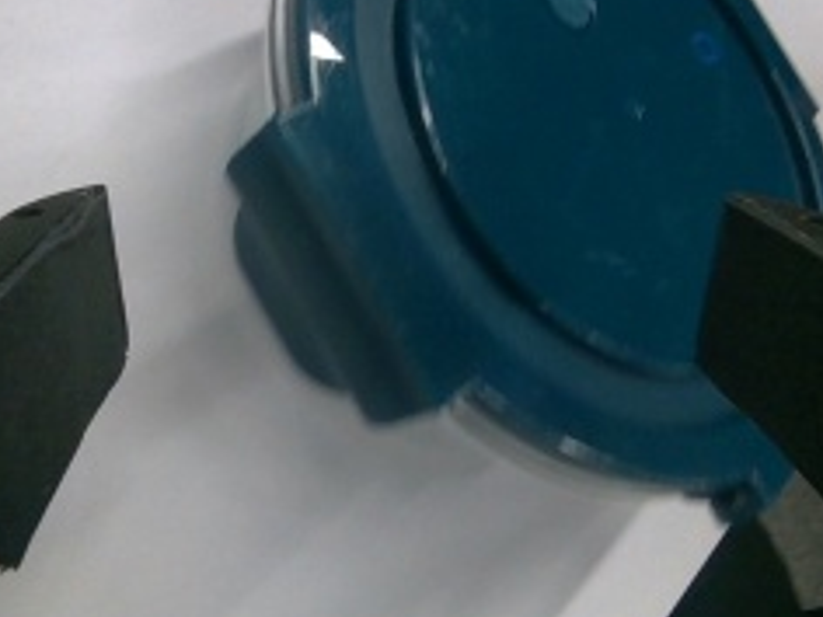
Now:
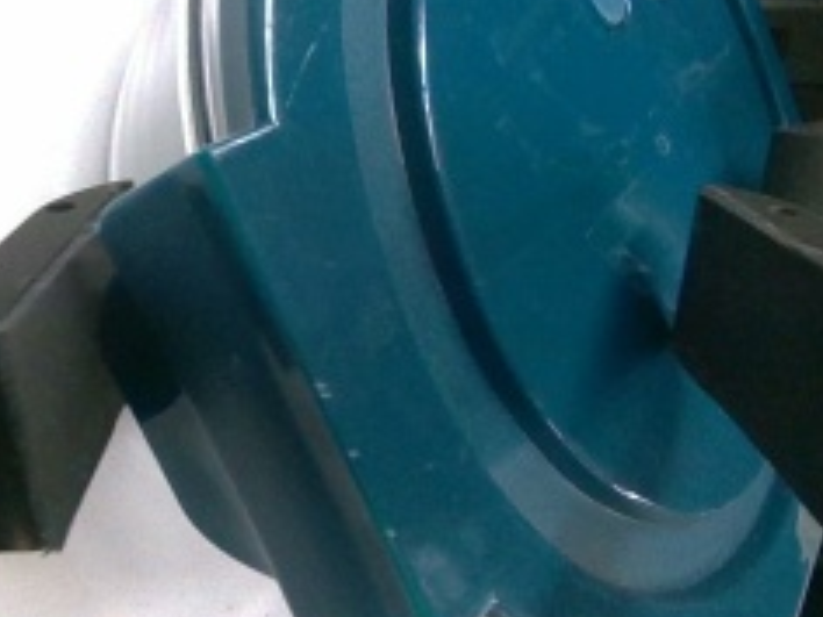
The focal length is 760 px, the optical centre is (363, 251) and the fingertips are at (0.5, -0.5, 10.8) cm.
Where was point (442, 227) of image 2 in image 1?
[434, 163]
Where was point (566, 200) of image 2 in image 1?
[549, 143]
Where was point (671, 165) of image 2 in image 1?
[654, 123]
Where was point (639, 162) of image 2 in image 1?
[620, 120]
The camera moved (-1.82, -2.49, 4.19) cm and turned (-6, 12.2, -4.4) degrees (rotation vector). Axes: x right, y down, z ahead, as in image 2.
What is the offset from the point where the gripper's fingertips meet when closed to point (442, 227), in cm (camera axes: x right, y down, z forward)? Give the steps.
In image 1: (434, 163)
Lens distortion: small
With the camera's turn undone = (434, 163) rotated by (6, -12.2, 4.4) degrees = (281, 80)
Disparity in x = 281 - 442 = -161 px
Pixels from centre = 281 - 363 = -82 px
Depth = (focal length * move right - pixels from centre * move ahead) / disparity = (760 * (-1.82) - (-82) * 4.19) / (-161) = (-1383.2 - (-343.58)) / (-161) = -1039.62 / (-161) = 6.5 cm
Right of the camera = (x - centre x) * depth / focal length = (442 - 363) * 6.5 / 760 = 0.7 cm
Down from the camera = (y - centre y) * depth / focal length = (227 - 251) * 6.5 / 760 = -0.2 cm
Offset = (right, down, depth) - fingertips = (0.7, -0.2, 6.5) - (0.5, -0.5, 10.8) = (0.2, 0.3, -4.3) cm
Is that point where the fingertips would close? maybe
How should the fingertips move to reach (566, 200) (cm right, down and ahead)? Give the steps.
In image 1: (549, 143)
Lens distortion: small
With the camera's turn undone = (549, 143) rotated by (6, -12.2, 4.4) degrees = (396, 73)
Disparity in x = 396 - 566 = -170 px
Pixels from centre = 396 - 363 = 33 px
Depth = (focal length * move right - pixels from centre * move ahead) / disparity = (760 * (-1.82) - 33 * 4.19) / (-170) = (-1383.2 - 138.27) / (-170) = -1521.47 / (-170) = 8.9 cm
Right of the camera = (x - centre x) * depth / focal length = (566 - 363) * 8.9 / 760 = 2.4 cm
Down from the camera = (y - centre y) * depth / focal length = (200 - 251) * 8.9 / 760 = -0.6 cm
Offset = (right, down, depth) - fingertips = (2.4, -0.6, 8.9) - (0.5, -0.5, 10.8) = (1.9, -0.1, -1.9) cm
Is that point where the fingertips would close? yes
